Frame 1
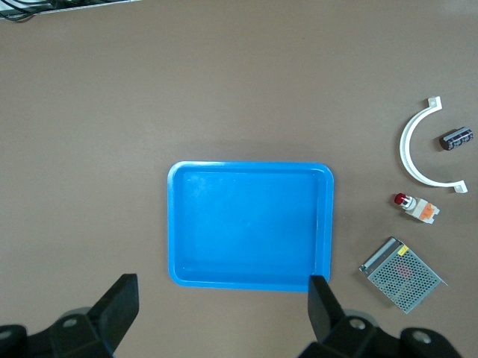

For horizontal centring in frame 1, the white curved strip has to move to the left.
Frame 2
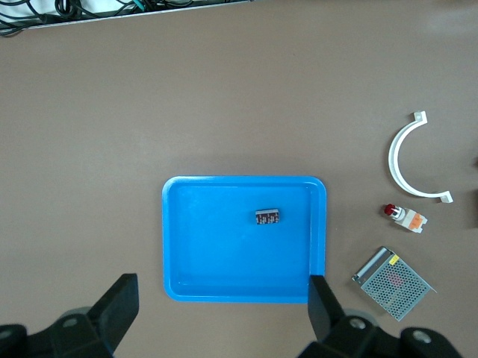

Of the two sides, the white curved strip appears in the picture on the right.
